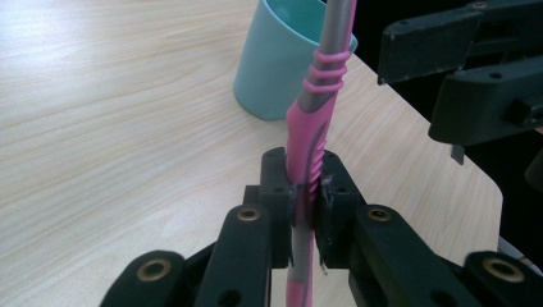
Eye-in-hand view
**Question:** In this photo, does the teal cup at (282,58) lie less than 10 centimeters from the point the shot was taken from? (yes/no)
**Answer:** No

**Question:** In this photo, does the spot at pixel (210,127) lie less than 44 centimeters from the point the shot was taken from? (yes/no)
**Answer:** Yes

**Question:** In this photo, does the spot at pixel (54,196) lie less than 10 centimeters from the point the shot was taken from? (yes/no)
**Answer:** No

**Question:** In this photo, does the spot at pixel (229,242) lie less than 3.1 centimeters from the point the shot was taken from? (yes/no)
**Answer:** No

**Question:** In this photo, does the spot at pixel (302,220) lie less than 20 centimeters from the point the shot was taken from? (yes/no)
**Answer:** Yes

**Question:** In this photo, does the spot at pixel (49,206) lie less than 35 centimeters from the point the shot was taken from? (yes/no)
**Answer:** Yes

